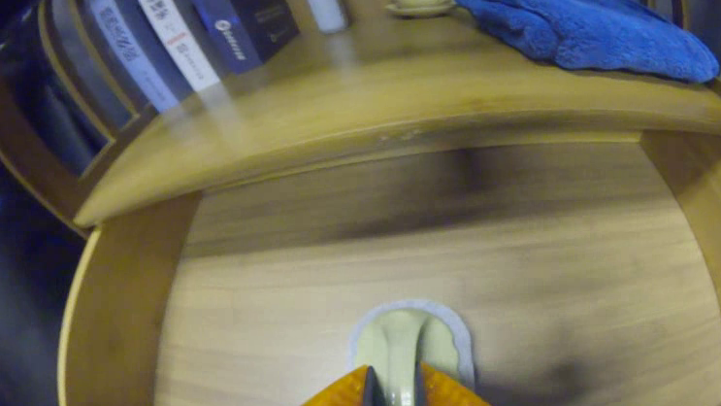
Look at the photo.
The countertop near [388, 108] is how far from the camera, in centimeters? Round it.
15
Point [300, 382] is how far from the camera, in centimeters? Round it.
18
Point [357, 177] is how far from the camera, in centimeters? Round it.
30
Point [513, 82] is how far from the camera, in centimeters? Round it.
15
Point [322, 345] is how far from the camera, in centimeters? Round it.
20
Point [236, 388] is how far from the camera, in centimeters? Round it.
18
